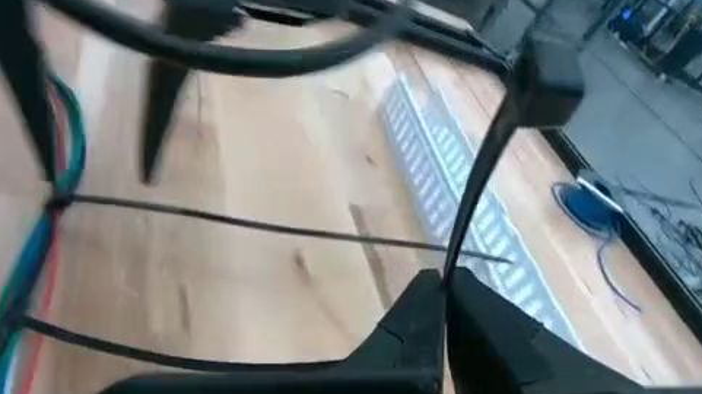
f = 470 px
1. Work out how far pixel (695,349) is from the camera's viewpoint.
43 centimeters.
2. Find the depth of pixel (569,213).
52 centimeters.
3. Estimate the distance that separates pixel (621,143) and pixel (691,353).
336 centimeters.
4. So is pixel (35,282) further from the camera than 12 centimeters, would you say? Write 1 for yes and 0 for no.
1
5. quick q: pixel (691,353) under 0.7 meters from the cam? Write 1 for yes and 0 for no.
1
